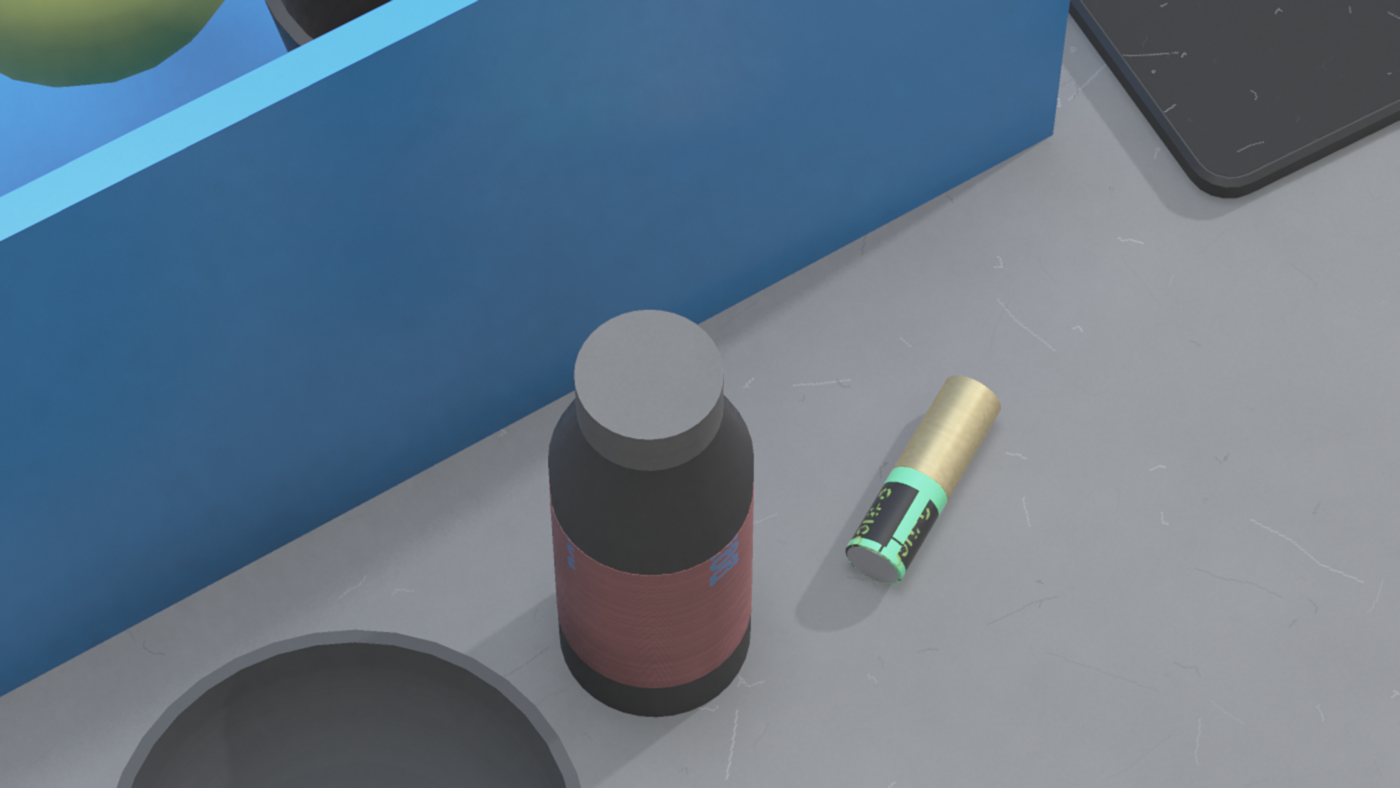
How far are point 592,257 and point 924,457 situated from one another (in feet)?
0.290

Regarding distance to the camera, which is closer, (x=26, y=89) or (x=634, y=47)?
(x=634, y=47)

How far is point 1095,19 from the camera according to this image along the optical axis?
1056 millimetres

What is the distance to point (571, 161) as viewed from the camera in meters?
0.932

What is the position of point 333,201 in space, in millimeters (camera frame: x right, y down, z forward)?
(-74, -39, 892)

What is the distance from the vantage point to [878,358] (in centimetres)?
101.9

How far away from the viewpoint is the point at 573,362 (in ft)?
3.294

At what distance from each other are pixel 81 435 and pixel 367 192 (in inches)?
3.09

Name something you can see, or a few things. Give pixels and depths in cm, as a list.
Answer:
- bottle [652,518]: 89.9 cm

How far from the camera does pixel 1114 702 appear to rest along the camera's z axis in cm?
97.6

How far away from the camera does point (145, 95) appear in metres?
1.052

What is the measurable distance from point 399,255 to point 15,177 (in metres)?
0.155

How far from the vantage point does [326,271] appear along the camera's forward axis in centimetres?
91.2

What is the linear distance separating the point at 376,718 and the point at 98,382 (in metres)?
0.108

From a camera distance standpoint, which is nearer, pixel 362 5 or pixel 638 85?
pixel 638 85

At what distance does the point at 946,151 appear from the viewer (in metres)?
1.025

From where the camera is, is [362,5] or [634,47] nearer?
[634,47]

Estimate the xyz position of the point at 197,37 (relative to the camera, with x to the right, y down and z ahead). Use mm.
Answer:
(-121, -86, 1060)
